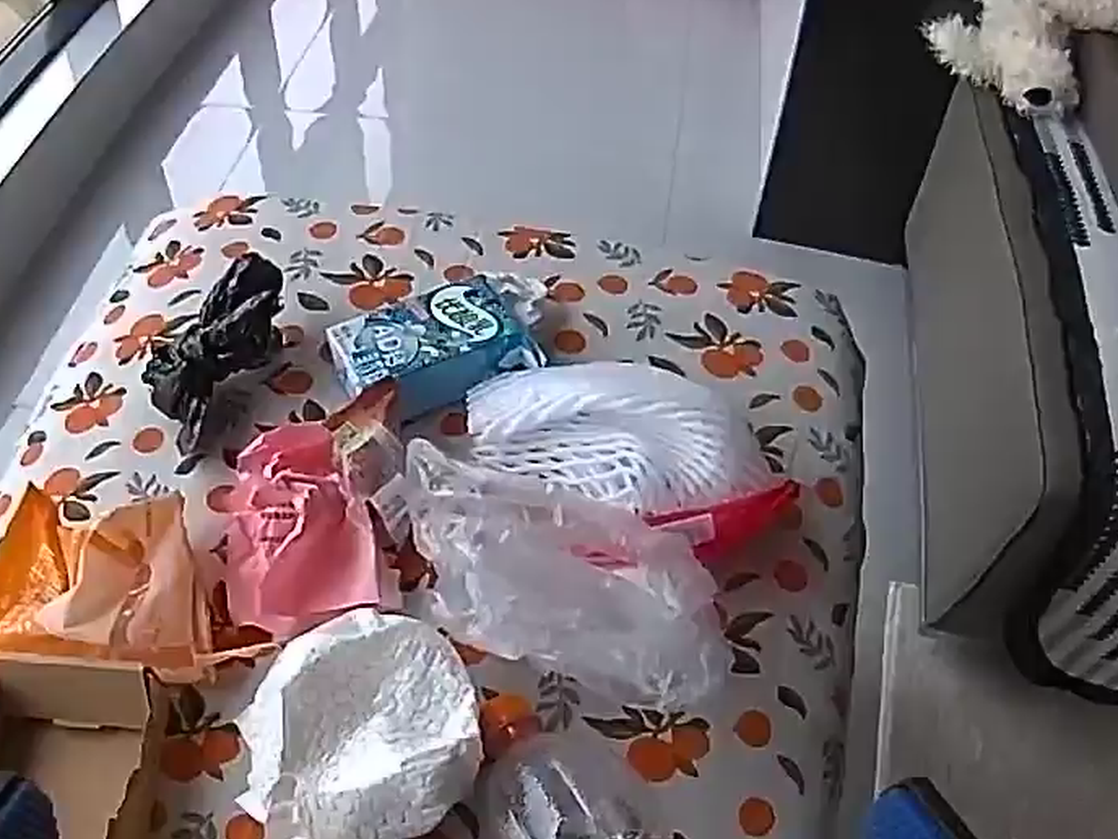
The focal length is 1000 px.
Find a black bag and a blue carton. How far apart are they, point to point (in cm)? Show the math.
Black bag: at (218, 352), depth ≈ 59.2 cm
Blue carton: at (437, 343), depth ≈ 59.6 cm
Difference across the image ≈ 13.4 cm
Depth difference = 59.6 - 59.2 = 0.4 cm
Straight-line distance = √(difference across the image² + depth difference²) = √(13.4² + 0.4²) = 13.4 cm
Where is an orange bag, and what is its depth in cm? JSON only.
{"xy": [96, 579], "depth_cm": 50.5}
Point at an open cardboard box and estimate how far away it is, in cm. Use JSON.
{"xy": [80, 782], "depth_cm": 49.2}
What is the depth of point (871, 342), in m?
1.460
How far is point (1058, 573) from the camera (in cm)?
89.6
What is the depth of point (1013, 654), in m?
1.043
